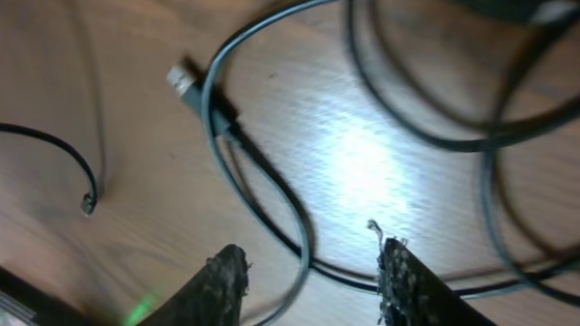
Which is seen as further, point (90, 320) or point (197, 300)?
point (90, 320)

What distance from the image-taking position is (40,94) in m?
0.235

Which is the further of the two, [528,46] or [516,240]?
[516,240]

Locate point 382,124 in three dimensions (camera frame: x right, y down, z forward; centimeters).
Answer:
(3.9, -1.6, 14.1)

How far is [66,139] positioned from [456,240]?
262 mm

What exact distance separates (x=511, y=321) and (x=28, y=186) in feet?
1.248

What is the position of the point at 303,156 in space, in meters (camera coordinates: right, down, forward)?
(0.007, -0.003, 0.166)

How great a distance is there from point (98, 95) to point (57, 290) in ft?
1.068

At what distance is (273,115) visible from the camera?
0.162m

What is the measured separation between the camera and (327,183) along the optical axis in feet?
0.551

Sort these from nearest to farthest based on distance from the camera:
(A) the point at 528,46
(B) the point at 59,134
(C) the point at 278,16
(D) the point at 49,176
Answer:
(A) the point at 528,46
(C) the point at 278,16
(B) the point at 59,134
(D) the point at 49,176

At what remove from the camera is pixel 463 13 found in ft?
0.360

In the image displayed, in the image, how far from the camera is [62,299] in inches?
16.74

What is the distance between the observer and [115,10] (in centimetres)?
17.2

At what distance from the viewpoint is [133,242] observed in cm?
28.1

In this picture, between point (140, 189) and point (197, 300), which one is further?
point (140, 189)

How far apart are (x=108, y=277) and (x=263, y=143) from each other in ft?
0.859

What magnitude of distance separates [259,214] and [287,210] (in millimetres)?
20

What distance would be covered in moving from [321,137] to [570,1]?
0.100 meters

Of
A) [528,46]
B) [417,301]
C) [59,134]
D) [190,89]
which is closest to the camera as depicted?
[417,301]

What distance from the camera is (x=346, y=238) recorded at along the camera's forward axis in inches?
7.10

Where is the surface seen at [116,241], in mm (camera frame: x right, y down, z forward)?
(-147, 67, 292)

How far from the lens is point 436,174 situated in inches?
5.56
